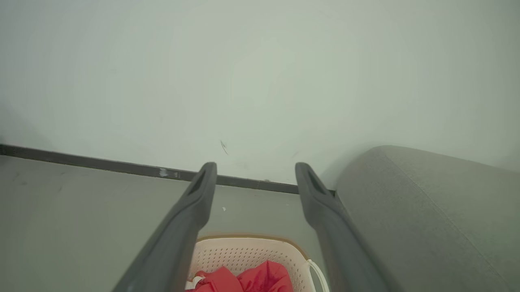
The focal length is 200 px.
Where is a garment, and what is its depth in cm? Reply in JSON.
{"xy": [266, 278], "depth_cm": 43.2}
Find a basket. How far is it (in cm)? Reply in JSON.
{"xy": [237, 254], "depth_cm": 46.7}
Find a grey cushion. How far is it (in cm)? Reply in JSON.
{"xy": [430, 202], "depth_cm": 45.0}
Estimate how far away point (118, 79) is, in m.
0.53
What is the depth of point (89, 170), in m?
0.63
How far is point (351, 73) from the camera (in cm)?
56.9
